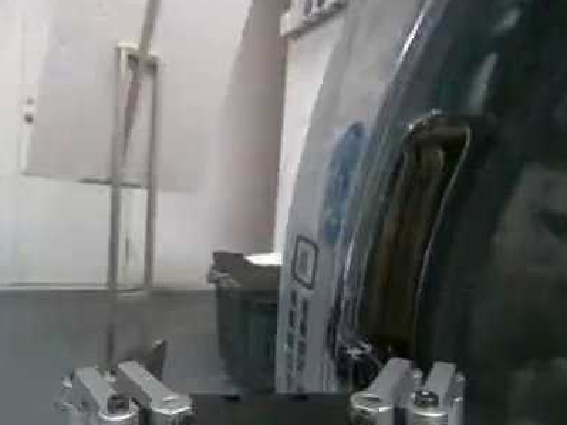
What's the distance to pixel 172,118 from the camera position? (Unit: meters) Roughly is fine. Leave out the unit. 1.42
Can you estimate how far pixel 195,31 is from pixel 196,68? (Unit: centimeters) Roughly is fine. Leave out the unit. 10
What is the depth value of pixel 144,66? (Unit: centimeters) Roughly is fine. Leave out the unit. 131
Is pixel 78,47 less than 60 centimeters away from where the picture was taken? No
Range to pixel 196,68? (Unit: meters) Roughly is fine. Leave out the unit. 1.40
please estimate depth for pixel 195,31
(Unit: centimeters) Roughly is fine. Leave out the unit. 135
